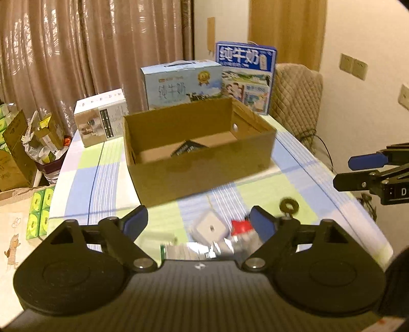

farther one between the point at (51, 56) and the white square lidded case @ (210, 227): the point at (51, 56)
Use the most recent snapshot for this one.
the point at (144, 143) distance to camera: 54 cm
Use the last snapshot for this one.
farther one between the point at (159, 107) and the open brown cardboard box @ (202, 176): the point at (159, 107)
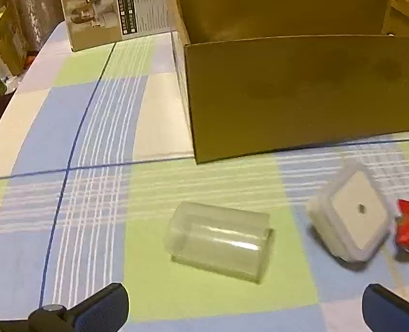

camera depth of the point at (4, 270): 28 cm
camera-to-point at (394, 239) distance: 27 cm
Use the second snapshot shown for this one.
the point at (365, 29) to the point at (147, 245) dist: 46 cm
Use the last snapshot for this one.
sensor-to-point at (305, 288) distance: 25 cm
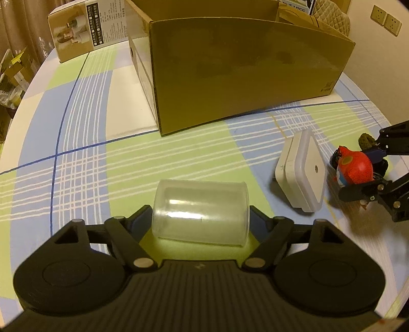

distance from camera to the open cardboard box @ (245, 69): 17 cm
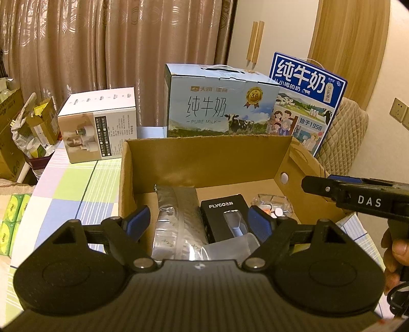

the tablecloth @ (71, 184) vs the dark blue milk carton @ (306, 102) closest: the tablecloth
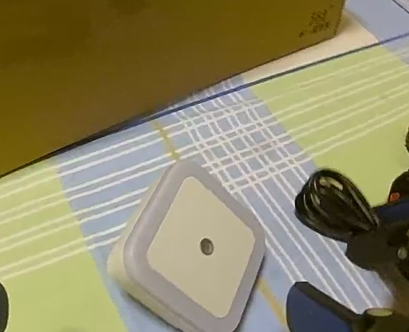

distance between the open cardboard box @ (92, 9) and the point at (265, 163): 14 cm
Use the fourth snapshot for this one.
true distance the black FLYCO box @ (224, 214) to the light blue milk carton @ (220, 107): 24 cm
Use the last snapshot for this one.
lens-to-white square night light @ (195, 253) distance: 19 cm
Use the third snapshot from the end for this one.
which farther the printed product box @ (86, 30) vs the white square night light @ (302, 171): the printed product box
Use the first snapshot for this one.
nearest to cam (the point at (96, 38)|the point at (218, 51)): the point at (218, 51)
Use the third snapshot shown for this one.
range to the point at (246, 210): 13 cm
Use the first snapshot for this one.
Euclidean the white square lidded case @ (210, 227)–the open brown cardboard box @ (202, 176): 12 cm
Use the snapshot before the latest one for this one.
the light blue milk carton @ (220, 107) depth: 42 cm
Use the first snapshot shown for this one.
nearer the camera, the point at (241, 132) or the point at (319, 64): the point at (241, 132)
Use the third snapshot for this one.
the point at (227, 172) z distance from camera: 19 cm
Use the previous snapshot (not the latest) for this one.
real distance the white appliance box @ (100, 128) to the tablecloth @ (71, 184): 14 cm
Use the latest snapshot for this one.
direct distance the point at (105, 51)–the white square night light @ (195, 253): 12 cm
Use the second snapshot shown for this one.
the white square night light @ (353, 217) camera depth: 25 cm
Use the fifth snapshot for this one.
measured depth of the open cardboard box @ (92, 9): 21 cm
